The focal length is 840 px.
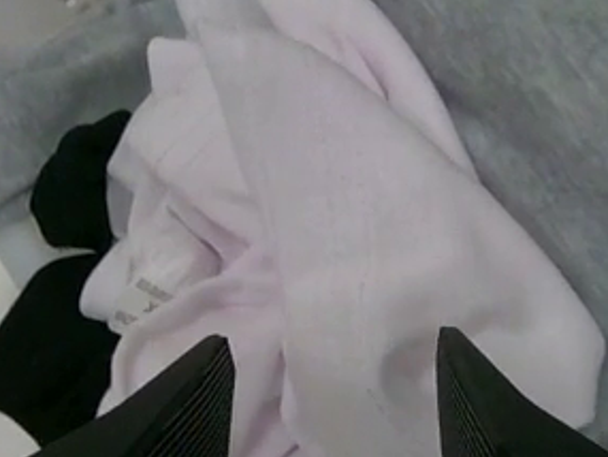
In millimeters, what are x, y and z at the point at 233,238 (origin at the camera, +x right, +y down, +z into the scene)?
(-18, 3, 221)

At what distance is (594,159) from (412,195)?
1.65 inches

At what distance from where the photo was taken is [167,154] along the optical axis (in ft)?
0.741

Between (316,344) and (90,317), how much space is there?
0.357 feet

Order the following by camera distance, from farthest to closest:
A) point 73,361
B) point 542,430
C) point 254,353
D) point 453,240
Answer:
point 73,361
point 254,353
point 453,240
point 542,430

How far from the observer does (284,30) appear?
0.667ft

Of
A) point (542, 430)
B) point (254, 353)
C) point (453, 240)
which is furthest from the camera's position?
point (254, 353)

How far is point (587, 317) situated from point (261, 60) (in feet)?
0.292

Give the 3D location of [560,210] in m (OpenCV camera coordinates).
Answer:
(0.057, -0.004, 0.184)

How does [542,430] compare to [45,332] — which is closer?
[542,430]

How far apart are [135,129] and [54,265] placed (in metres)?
0.057

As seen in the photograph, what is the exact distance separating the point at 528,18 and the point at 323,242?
0.219 feet

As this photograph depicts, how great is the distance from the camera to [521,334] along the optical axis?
0.169m

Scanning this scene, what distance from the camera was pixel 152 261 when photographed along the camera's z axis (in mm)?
229

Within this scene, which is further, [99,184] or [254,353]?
[99,184]

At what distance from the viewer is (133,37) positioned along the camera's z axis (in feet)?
0.991

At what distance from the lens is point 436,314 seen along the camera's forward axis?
165 mm

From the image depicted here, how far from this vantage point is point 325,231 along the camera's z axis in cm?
17.3

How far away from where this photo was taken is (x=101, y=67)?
29.0 cm

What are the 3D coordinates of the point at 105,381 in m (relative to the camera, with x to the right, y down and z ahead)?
(-0.058, 0.045, 0.249)

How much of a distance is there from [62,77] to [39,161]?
3.0 centimetres

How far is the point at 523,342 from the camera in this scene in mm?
169

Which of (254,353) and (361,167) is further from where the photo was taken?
(254,353)
